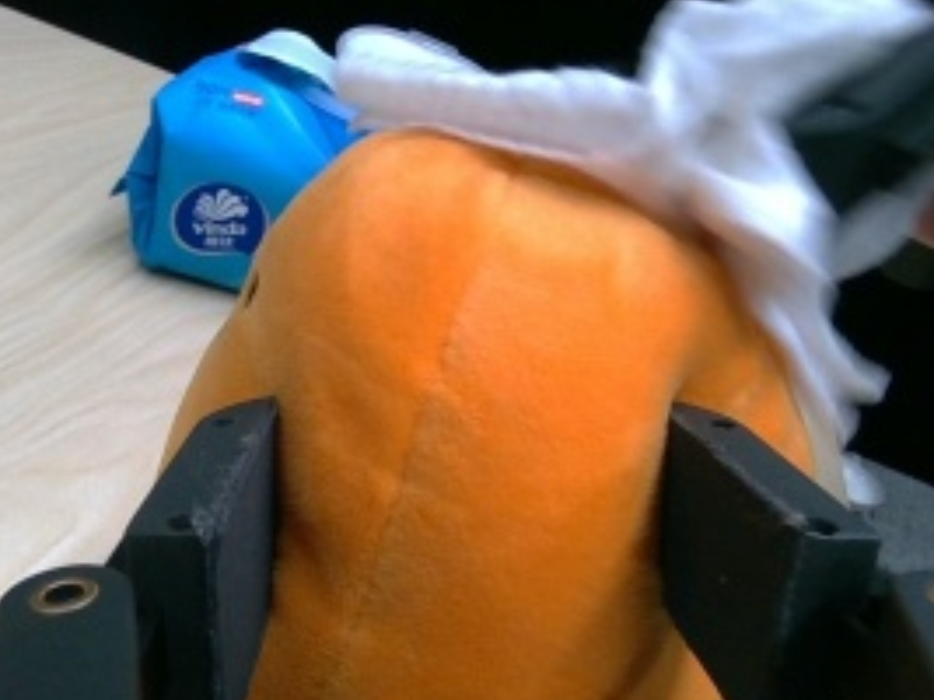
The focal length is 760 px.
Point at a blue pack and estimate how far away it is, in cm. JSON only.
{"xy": [250, 131], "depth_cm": 27.6}
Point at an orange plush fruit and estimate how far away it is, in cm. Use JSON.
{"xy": [480, 323], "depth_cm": 8.3}
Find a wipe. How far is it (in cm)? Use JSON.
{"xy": [669, 131], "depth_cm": 9.0}
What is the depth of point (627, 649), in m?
0.085
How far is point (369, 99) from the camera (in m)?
0.104
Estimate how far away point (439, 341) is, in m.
0.083
